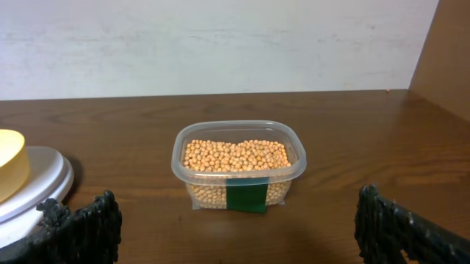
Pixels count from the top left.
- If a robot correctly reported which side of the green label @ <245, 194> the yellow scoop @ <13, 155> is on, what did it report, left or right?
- Left.
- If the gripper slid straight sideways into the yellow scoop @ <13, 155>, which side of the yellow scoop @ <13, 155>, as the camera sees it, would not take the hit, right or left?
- Left.
